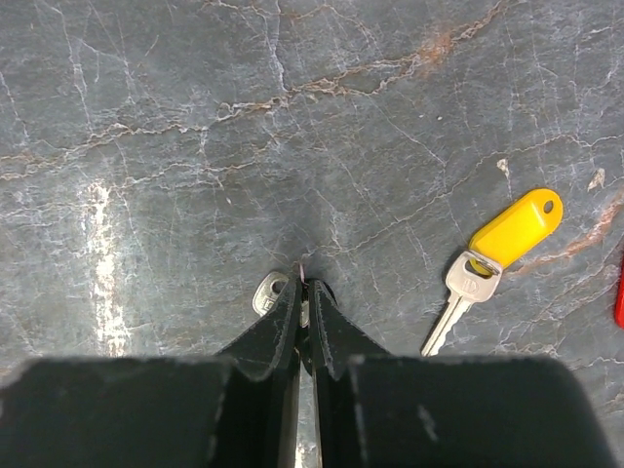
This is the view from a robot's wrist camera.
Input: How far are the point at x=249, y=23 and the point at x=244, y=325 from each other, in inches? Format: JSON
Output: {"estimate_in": 4.5}
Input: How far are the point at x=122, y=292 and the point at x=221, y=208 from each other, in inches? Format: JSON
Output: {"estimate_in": 2.0}
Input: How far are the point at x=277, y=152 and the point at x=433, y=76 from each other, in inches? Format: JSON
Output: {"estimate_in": 2.7}
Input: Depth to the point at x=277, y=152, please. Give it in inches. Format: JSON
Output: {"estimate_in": 5.8}
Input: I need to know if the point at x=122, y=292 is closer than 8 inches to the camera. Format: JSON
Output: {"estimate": true}
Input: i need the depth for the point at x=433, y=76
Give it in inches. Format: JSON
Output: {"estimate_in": 5.9}
